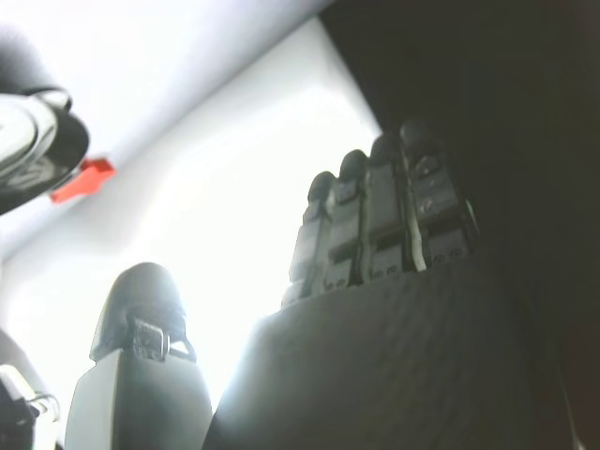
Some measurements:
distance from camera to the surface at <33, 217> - 32.2cm.
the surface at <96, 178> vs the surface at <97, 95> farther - The surface at <96, 178>.
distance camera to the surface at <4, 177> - 22.1cm.
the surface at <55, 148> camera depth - 22.4cm.
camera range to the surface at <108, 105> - 23.0cm.
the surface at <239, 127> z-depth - 33.4cm.
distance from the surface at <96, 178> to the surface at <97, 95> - 11.2cm.
